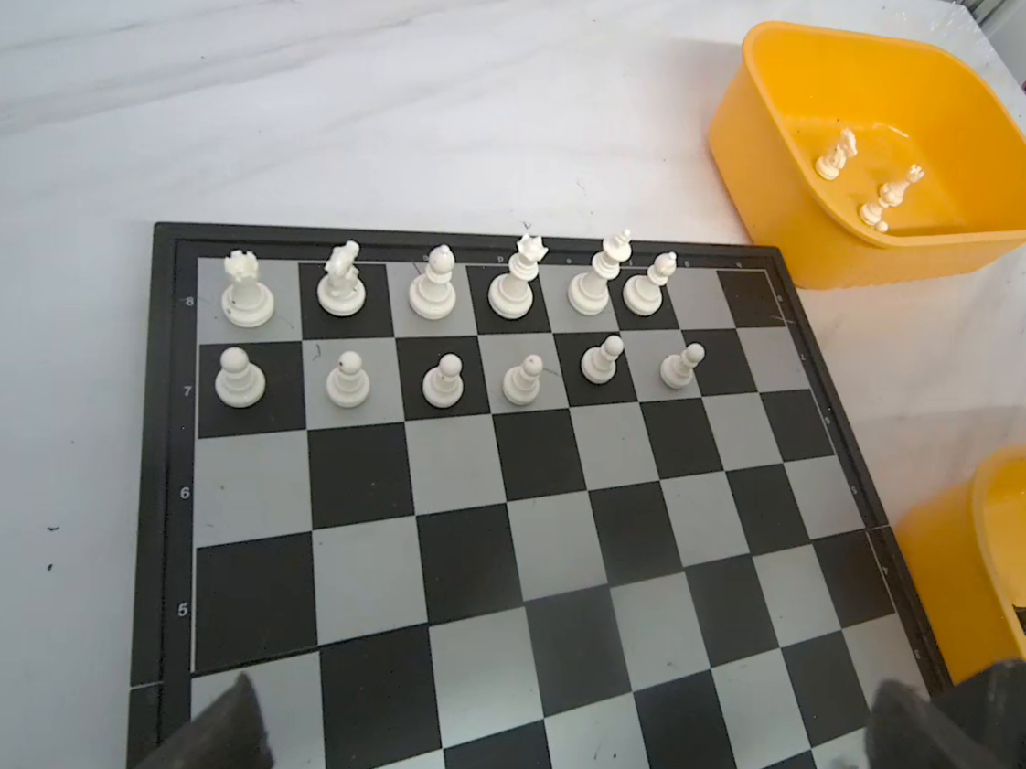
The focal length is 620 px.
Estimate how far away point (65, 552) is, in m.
0.21
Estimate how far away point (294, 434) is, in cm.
22.8
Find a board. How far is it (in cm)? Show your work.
Location: (569, 616)
Edges: (137, 575), (917, 603)
Size in pixels = √((917 − 137)² + (603 − 575)²) = 781 px
True size ≈ 32.1 cm
Depth = focal length × true size / size in pixels = 620 × 32.1 / 781 = 25.5 cm
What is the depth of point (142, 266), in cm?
25.6
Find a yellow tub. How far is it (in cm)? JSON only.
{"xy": [818, 79], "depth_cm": 44.3}
